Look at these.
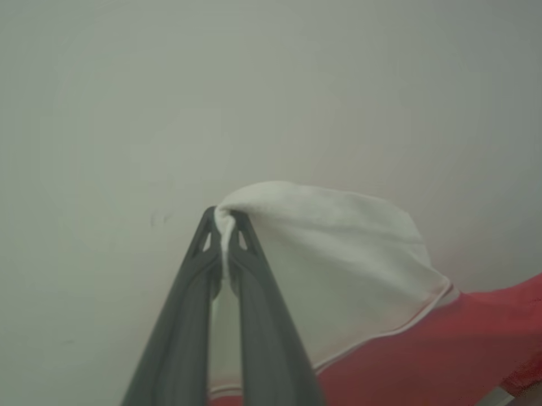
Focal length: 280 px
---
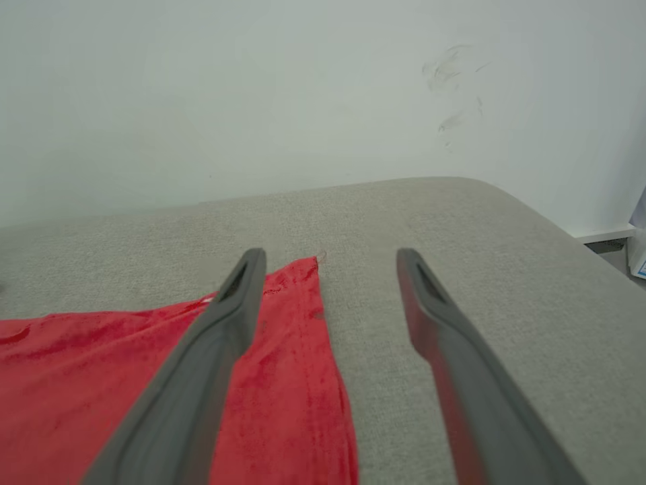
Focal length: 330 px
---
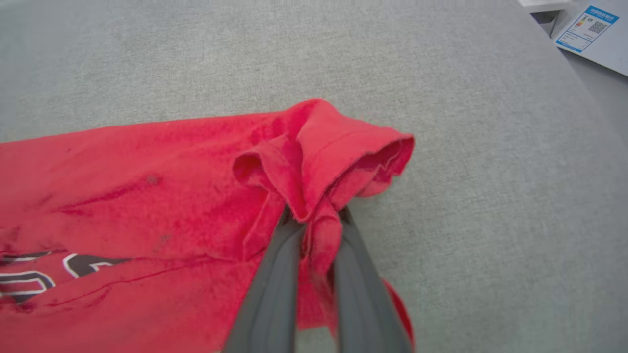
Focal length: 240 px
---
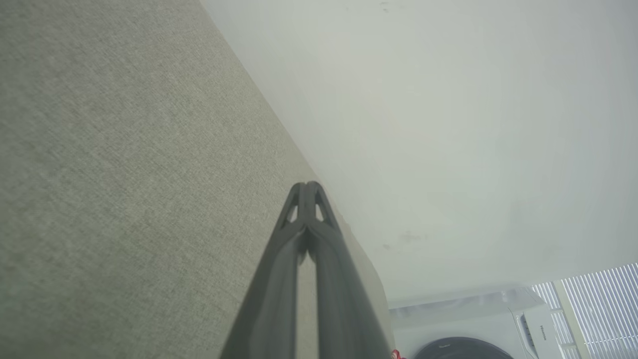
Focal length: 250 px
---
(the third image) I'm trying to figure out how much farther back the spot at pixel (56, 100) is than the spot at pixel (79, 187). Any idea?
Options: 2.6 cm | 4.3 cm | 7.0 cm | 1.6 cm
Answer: 4.3 cm
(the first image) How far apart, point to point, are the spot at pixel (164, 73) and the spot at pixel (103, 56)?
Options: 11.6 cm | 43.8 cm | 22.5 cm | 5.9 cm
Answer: 5.9 cm
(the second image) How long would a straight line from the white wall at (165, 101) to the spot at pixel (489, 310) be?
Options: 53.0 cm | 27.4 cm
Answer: 53.0 cm
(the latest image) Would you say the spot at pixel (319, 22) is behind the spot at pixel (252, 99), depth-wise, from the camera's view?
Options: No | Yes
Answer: Yes
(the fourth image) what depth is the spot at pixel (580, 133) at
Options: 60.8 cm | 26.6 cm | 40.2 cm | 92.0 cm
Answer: 60.8 cm
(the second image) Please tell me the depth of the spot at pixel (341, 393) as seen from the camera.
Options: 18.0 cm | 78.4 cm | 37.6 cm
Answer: 18.0 cm
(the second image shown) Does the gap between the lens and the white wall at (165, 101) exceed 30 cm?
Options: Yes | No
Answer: Yes
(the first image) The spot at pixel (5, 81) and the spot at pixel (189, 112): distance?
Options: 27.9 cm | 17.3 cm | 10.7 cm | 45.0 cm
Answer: 17.3 cm
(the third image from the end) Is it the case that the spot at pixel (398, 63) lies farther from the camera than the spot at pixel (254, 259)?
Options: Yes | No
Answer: Yes
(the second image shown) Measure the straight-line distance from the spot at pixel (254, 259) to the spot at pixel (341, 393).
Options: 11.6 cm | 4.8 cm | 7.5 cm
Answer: 11.6 cm
